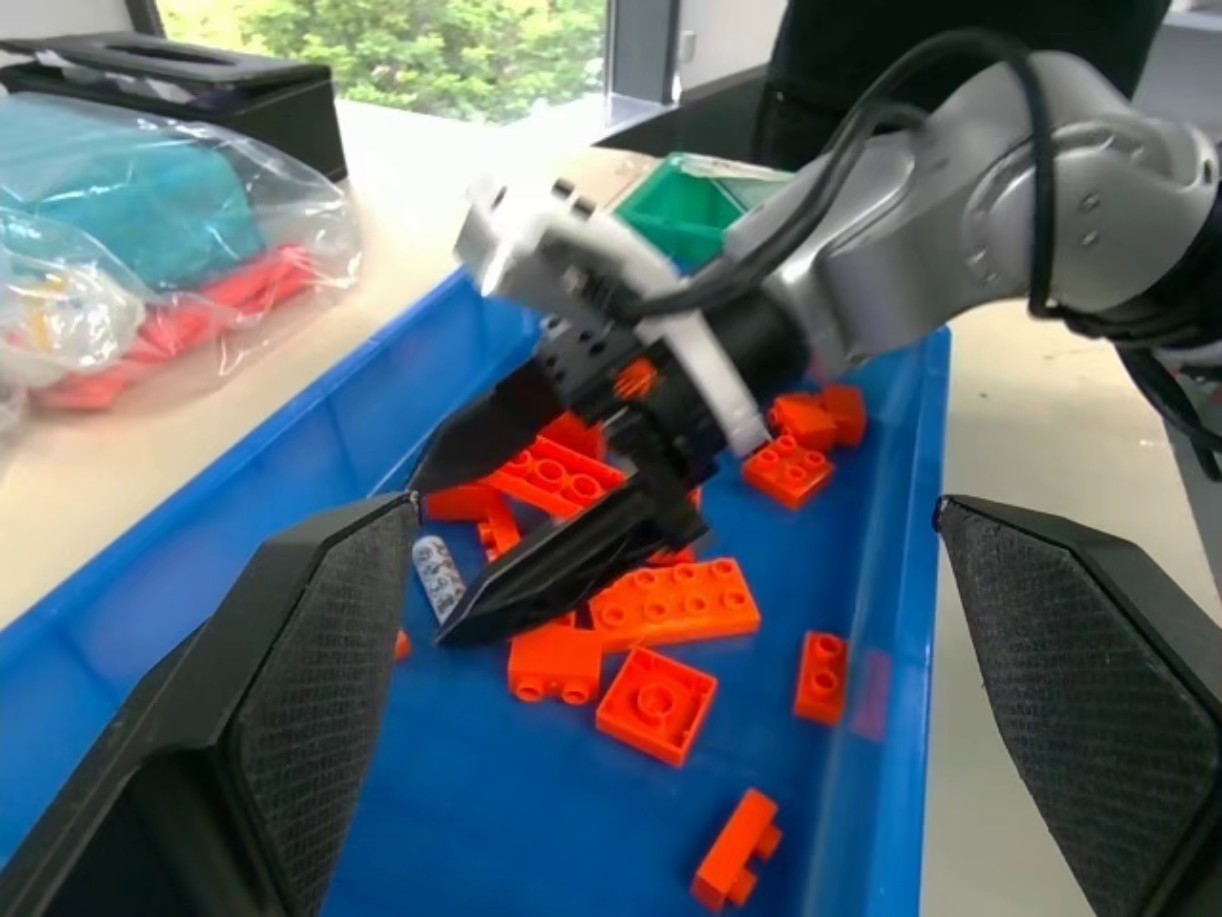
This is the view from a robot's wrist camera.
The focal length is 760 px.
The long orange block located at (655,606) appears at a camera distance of 25.5 cm.
